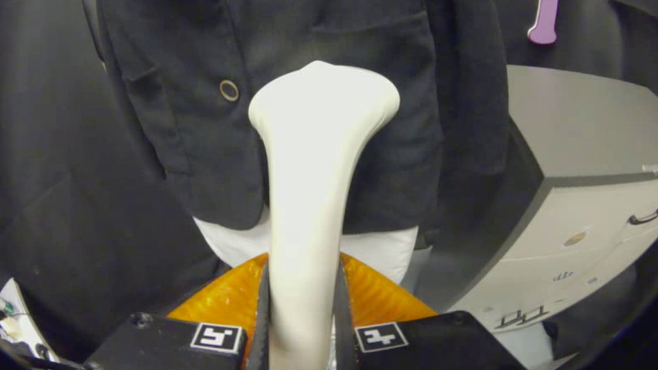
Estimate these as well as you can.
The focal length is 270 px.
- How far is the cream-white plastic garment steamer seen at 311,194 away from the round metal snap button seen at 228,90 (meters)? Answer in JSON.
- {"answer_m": 0.155}
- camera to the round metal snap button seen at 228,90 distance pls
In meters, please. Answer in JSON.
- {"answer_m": 0.213}
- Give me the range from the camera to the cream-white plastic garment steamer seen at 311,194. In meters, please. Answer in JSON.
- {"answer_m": 0.125}
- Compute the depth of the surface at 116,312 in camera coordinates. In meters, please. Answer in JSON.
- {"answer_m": 0.796}
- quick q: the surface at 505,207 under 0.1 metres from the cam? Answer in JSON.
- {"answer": false}
